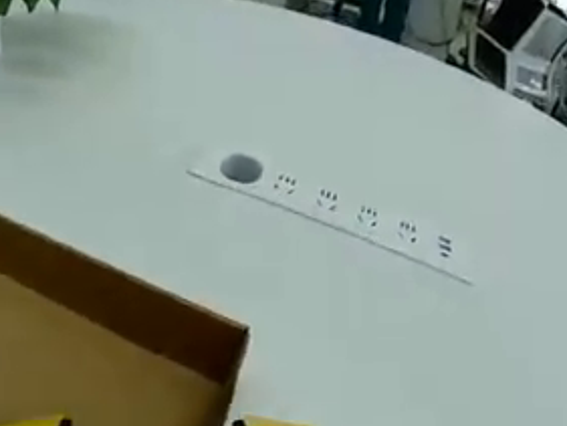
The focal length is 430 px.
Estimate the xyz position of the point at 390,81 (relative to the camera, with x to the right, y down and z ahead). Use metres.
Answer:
(0.187, -0.212, 0.670)

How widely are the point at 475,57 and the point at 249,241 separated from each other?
7.797 feet

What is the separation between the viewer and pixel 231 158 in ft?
1.379

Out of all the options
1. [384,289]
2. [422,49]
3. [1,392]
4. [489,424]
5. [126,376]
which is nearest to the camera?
[1,392]

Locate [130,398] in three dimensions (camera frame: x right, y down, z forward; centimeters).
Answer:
(-7.5, 9.7, 19.4)

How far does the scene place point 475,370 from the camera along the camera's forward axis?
0.998 ft

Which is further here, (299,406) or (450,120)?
(450,120)

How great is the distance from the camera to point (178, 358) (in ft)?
0.782

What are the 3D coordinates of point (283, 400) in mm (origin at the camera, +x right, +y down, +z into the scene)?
(6, 117, 253)

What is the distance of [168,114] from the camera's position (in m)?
0.458

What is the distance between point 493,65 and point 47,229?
7.937 ft

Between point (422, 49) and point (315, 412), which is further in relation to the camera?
point (422, 49)

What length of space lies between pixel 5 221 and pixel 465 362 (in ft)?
1.182

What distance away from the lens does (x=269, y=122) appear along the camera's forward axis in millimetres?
486

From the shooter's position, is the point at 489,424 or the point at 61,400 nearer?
the point at 61,400

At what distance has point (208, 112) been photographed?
478 millimetres

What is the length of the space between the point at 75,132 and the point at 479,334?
43.8 cm

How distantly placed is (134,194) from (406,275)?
9.79 inches

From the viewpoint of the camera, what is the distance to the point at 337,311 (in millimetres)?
314

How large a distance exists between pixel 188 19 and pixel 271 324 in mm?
625

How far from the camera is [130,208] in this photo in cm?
34.1

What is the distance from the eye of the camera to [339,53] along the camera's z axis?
2.344 feet

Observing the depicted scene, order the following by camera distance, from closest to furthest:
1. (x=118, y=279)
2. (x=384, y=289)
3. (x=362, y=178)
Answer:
1. (x=118, y=279)
2. (x=384, y=289)
3. (x=362, y=178)
